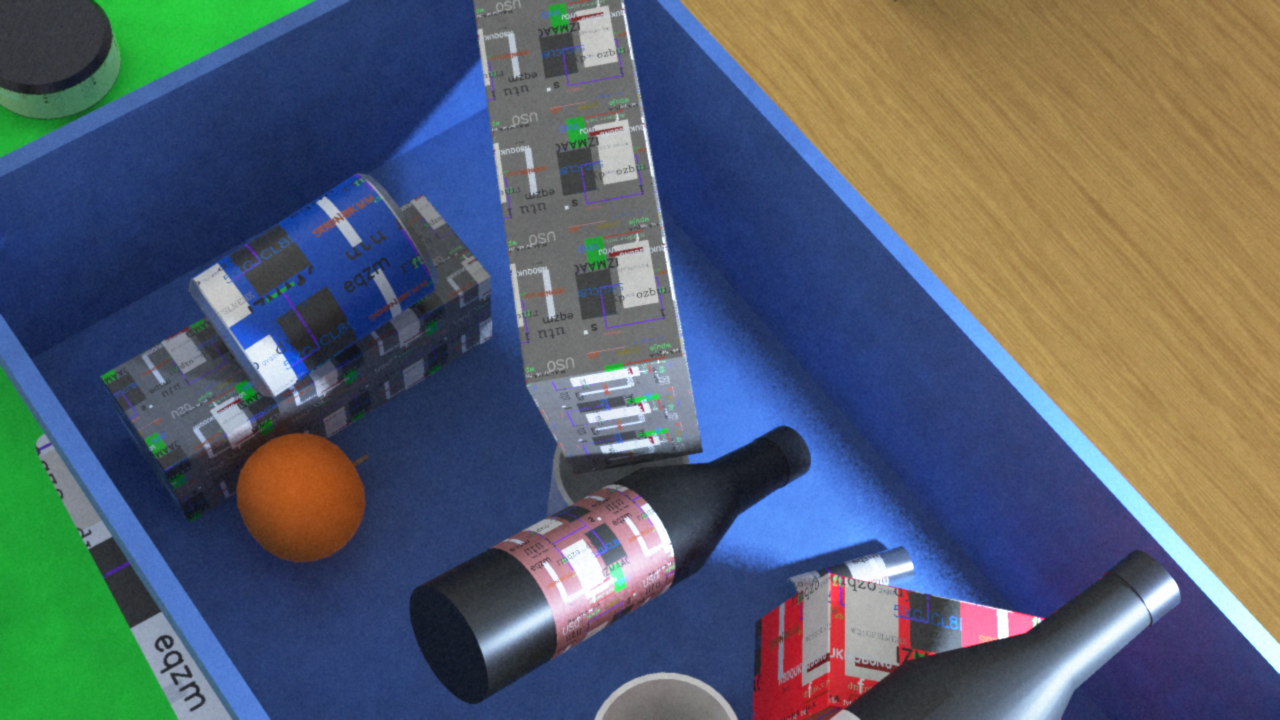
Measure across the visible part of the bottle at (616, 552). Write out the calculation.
True size ≈ 5.8 cm
Edge pixels: (584, 498), (646, 602)
Size in pixels = √((646 − 584)² + (602 − 498)²) = 121 px
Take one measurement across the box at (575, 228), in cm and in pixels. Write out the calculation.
True size ≈ 7.0 cm
Edge pixels: (506, 240), (660, 214)
Size in pixels = √((660 − 506)² + (240 − 214)²) = 156 px
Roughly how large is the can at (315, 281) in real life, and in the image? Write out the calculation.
True size ≈ 10.9 cm
Edge pixels: (225, 342), (407, 221)
Size in pixels = √((407 − 225)² + (342 − 221)²) = 219 px
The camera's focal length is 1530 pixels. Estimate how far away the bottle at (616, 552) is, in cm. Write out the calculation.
Depth = focal length × true size ÷ size in pixels = 1530 × 5.8 ÷ 121 = 73.3 cm
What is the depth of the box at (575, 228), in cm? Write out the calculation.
Depth = focal length × true size ÷ size in pixels = 1530 × 7.0 ÷ 156 = 68.7 cm
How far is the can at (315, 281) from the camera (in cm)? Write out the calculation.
Depth = focal length × true size ÷ size in pixels = 1530 × 10.9 ÷ 219 = 76.2 cm
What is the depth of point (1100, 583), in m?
0.682
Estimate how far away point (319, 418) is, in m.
0.864
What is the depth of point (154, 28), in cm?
101.4
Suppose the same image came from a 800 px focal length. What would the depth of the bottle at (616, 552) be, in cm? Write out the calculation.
Depth = focal length × true size ÷ size in pixels = 800 × 5.8 ÷ 121 = 38.3 cm
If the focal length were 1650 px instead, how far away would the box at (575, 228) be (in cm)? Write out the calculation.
Depth = focal length × true size ÷ size in pixels = 1650 × 7.0 ÷ 156 = 74.0 cm
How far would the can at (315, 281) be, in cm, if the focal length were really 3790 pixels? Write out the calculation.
Depth = focal length × true size ÷ size in pixels = 3790 × 10.9 ÷ 219 = 188.6 cm
